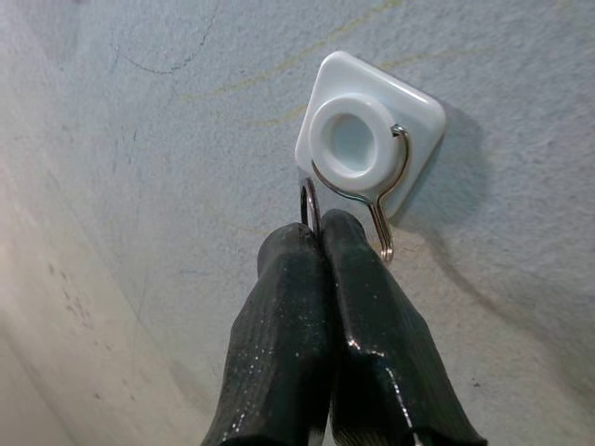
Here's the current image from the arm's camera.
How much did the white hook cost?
The photo can't tell us what the white hook cost.
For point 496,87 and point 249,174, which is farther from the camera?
point 249,174
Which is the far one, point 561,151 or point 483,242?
point 483,242
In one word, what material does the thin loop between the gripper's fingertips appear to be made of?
Metal
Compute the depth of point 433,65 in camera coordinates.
about 102 millimeters
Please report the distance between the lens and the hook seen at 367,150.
about 116 millimeters
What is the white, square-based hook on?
It is on a pale bluish-grey surface with faint marks.
